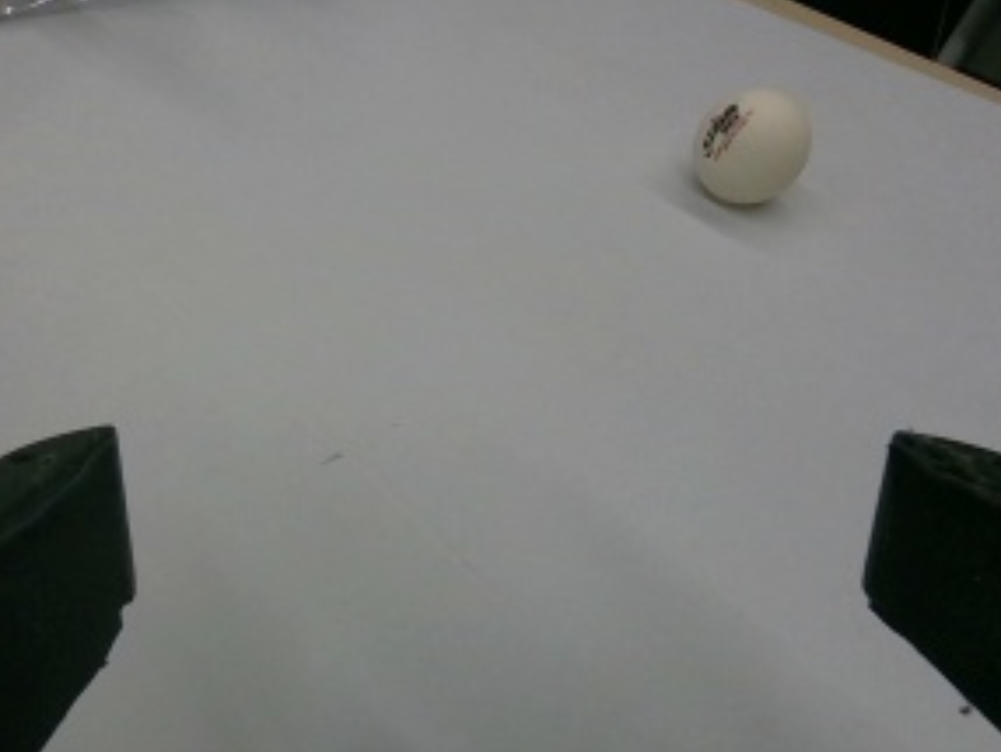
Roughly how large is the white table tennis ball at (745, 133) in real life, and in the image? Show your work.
Actual size ≈ 3.6 cm
Endpoints: (729, 100), (776, 193)
Size in pixels = sqrt((776 - 729)^2 + (193 - 100)^2) = 104 px
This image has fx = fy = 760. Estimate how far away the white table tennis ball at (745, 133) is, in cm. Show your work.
Depth = focal length * actual size / size in pixels = 760 * 3.6 / 104 = 26.3 cm
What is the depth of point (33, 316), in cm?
20.5
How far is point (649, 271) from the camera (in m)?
0.251
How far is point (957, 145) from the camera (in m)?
0.334
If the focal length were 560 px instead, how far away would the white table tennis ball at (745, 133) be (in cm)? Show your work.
Depth = focal length * actual size / size in pixels = 560 * 3.6 / 104 = 19.4 cm
